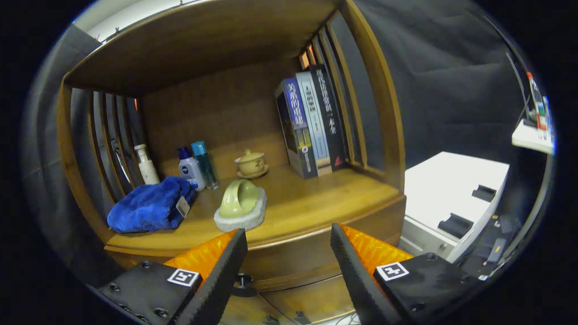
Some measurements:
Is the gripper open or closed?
Open
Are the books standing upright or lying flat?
Standing upright
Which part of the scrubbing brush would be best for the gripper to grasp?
Its green handle
I'd like the distance from the camera to the blue folded cloth at (x=150, y=206). (Unit: centimeters)
Estimated at 24.9 cm.
